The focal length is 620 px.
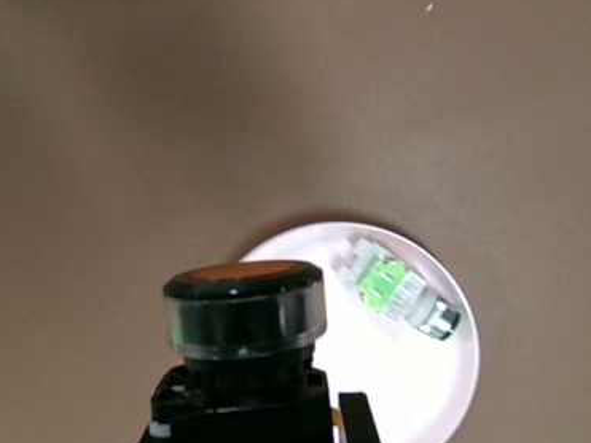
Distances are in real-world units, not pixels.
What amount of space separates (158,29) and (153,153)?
0.273 feet

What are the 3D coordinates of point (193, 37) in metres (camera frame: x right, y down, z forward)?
(-0.068, -0.123, 0.408)

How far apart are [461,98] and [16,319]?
0.346 meters

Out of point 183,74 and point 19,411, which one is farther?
point 19,411

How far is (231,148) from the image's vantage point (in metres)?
0.418

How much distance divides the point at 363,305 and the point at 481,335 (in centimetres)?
8.5

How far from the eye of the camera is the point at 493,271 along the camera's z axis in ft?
1.382

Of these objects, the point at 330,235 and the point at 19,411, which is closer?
the point at 330,235

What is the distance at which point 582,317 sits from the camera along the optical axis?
42.3 centimetres

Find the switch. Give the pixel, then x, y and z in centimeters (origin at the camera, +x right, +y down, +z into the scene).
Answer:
(242, 354), at (-1.1, 2.7, 12.9)

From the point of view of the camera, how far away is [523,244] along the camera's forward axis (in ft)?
1.369

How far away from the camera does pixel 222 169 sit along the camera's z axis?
1.380ft

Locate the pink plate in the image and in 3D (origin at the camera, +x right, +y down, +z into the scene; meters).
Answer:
(422, 380), at (0.089, 0.110, 0.431)

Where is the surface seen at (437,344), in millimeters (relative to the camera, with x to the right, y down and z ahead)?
(98, 84, 425)

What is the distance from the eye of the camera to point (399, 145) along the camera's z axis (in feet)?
1.351

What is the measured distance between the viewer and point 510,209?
414 millimetres

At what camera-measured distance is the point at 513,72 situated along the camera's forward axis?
15.76 inches

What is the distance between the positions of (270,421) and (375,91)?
1.019 ft

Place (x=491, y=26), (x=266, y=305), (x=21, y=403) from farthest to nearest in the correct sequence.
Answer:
(x=21, y=403)
(x=491, y=26)
(x=266, y=305)
